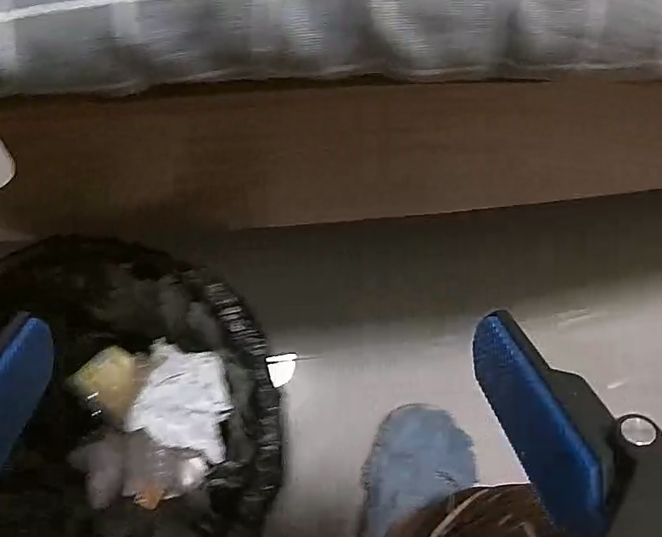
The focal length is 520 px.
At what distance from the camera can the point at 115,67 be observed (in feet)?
0.54

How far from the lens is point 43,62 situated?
155 millimetres

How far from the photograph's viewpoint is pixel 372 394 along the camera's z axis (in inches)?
23.61

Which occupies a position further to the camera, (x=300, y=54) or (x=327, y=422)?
(x=327, y=422)

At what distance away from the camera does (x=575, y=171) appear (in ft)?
1.19

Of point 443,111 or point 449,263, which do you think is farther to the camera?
point 449,263

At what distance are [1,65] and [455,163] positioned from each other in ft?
0.85

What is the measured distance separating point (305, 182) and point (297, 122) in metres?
0.07

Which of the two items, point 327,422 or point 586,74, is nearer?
point 586,74

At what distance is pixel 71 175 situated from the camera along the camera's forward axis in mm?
270

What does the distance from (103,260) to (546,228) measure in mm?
571

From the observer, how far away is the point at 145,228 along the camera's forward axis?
1.169 ft

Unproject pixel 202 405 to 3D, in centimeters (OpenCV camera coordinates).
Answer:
(-11.8, 13.3, 47.6)

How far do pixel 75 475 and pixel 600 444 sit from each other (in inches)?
21.21

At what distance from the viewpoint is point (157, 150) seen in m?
0.26

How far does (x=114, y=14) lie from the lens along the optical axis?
5.83 inches

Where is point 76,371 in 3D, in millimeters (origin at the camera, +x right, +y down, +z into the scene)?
(-263, 118, 503)
